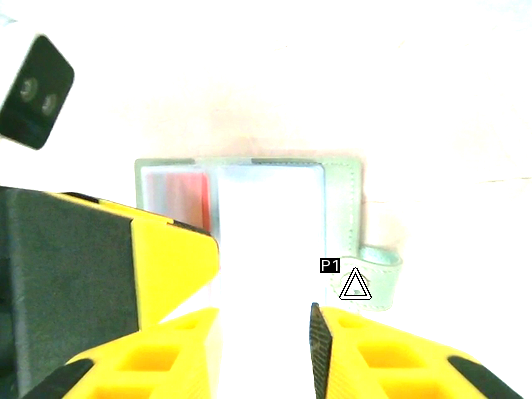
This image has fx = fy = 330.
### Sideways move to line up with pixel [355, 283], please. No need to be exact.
4 centimetres to the right

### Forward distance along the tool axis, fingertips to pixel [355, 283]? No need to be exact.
5 centimetres

